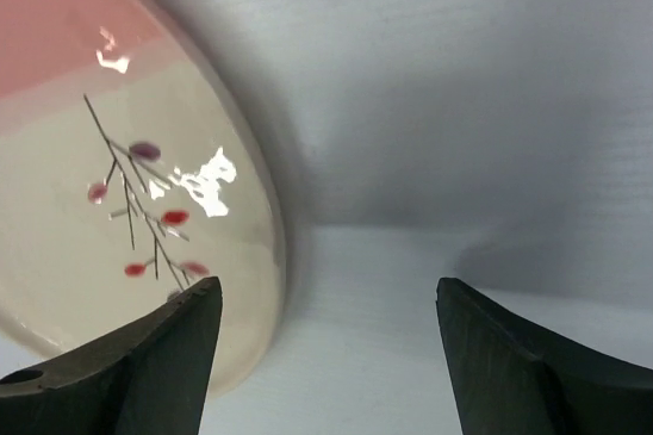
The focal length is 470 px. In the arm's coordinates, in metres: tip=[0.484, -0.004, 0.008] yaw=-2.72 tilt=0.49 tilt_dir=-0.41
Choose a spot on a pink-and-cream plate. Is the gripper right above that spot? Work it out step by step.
Pink-and-cream plate: pixel (109, 185)
Where the gripper would land: (345, 257)
Error right in the image ≈ -0.098 m
Error up in the image ≈ 0.014 m
Image right, in the arm's axes = (cos(yaw), sin(yaw)) = (cos(-2.72), sin(-2.72)) = (-0.912, -0.409)
Image up, in the arm's axes = (-sin(yaw), cos(yaw)) = (0.409, -0.912)
Move = error right × image right + error up × image up = -0.098 × (-0.912, -0.409) + 0.014 × (0.409, -0.912) = (0.095, 0.027) m
Target = tip + move = (0.484, -0.004) + (0.095, 0.027) = (0.579, 0.023) m
Distance to move = √(0.095² + 0.027²) = 0.099 m
Lined up (within 0.02 m)? 0.099 ≥ 0.02, so no
